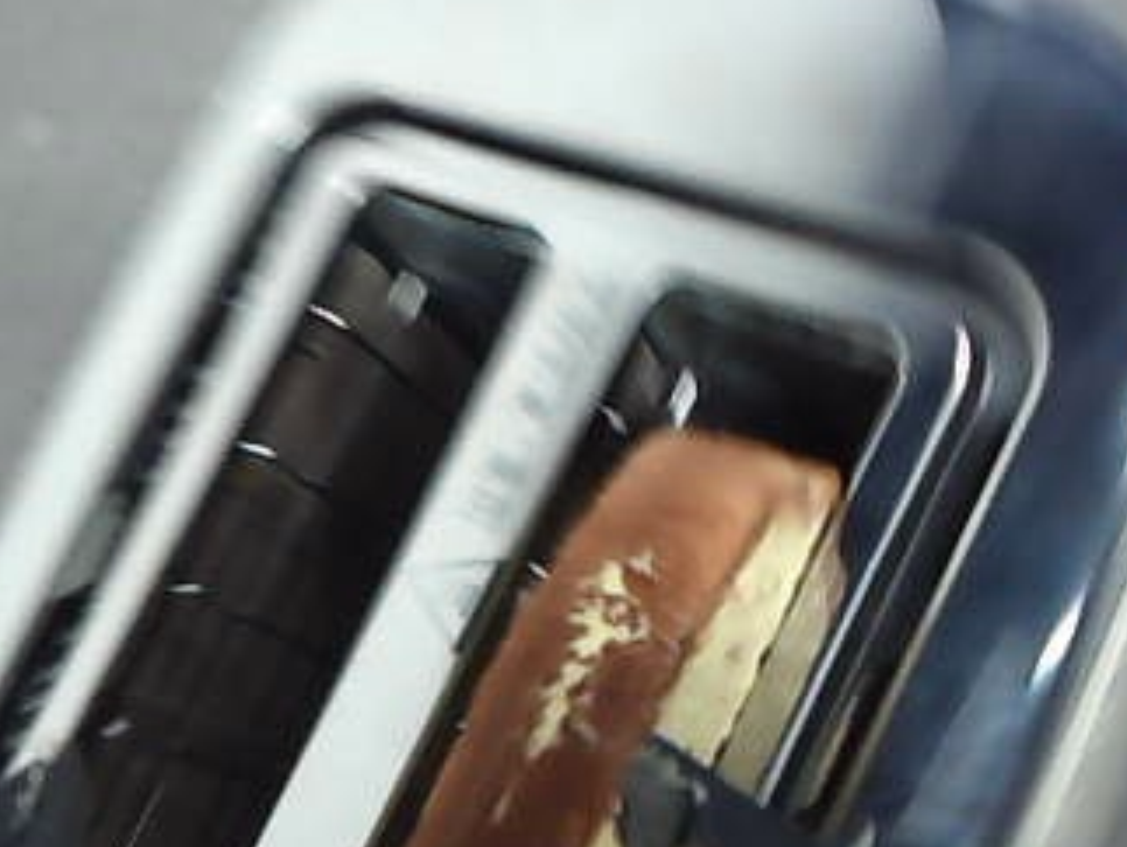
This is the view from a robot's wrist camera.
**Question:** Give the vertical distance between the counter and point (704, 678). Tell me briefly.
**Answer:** Relative to the counter, the height of point (704, 678) is 20.9 centimetres.

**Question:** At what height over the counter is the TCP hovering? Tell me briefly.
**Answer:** To bring its tips level with the counter, the hand must descend 26.8 centimetres.

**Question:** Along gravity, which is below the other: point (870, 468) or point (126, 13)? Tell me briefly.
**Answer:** The one that's lower is point (126, 13).

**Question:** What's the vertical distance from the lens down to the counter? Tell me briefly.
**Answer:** The lens's height over the counter is 39.0 centimetres.

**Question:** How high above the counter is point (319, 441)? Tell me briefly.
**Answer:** Measured up from the counter, point (319, 441) is at 16.1 centimetres.

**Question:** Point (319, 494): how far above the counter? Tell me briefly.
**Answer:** Relative to the counter, the height of point (319, 494) is 15.7 centimetres.

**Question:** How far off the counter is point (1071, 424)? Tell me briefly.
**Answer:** Measured up from the counter, point (1071, 424) is at 18.2 centimetres.

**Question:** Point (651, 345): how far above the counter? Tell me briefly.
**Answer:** Point (651, 345) is 17.5 centimetres above the counter.

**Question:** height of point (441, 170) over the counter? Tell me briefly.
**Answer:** Measured up from the counter, point (441, 170) is at 18.0 centimetres.

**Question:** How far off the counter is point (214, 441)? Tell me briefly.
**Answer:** Measured up from the counter, point (214, 441) is at 17.8 centimetres.

